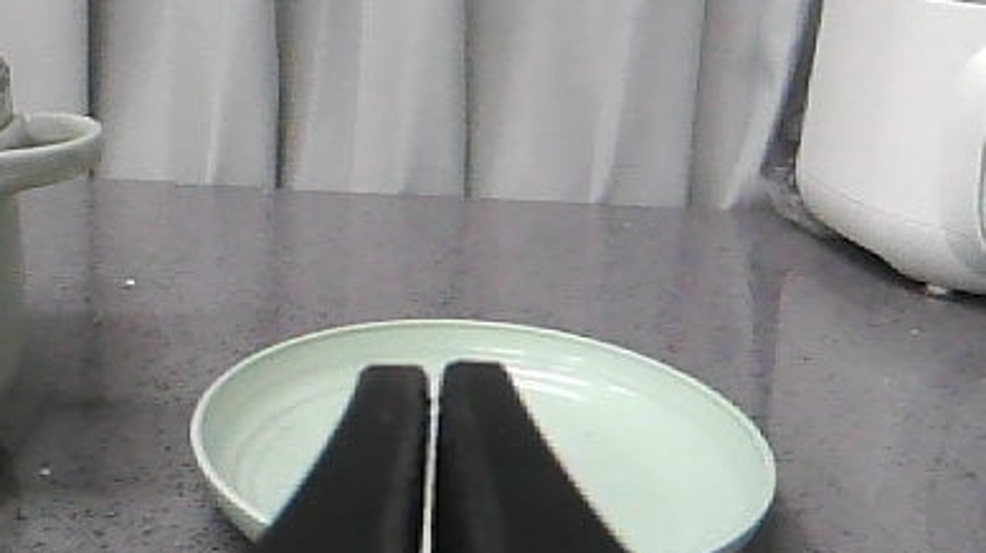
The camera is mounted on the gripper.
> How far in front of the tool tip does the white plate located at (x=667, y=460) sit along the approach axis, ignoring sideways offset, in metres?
approximately 0.276 m
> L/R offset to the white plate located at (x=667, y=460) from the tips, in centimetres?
8.5 cm to the right
